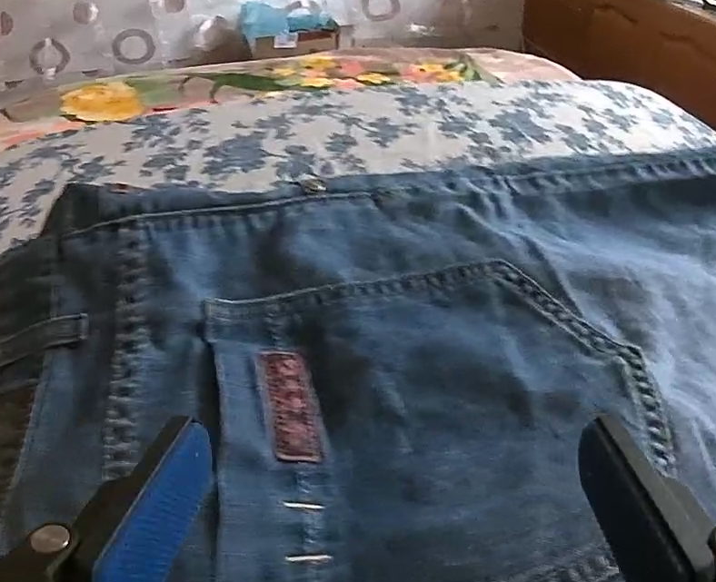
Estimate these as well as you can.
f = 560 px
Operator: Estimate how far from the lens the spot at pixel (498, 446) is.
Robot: Roughly 17.4 cm from the viewpoint.
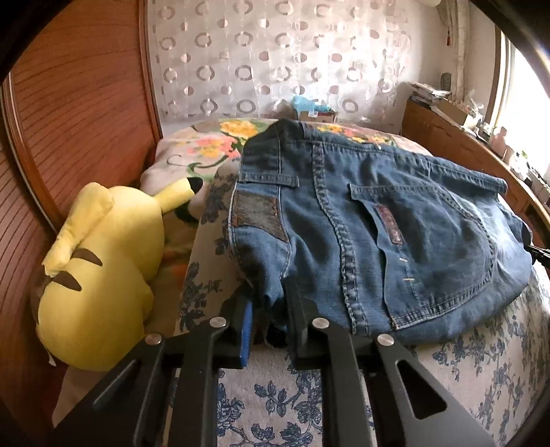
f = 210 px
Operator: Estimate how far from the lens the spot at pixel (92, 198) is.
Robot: Roughly 25.4 cm from the viewpoint.
